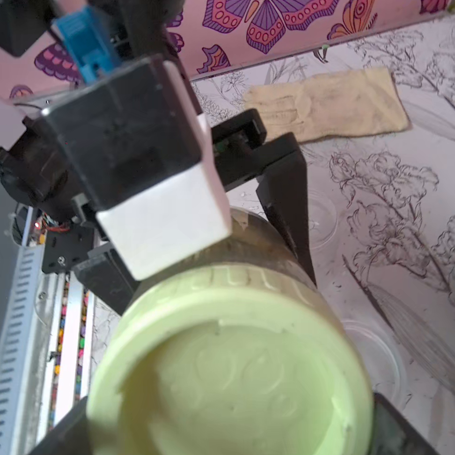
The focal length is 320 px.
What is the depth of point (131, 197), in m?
0.09
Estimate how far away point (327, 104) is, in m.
0.51
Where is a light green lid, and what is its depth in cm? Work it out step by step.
Pixel: (229, 402)
Edge pixels: (90, 392), (370, 392)
Span in pixels = 370 − 90 = 280 px
Real span ≈ 7.4 cm
Depth = focal length × real span ÷ span in pixels = 320 × 7.4 ÷ 280 = 8.5 cm
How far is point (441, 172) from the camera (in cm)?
43.3
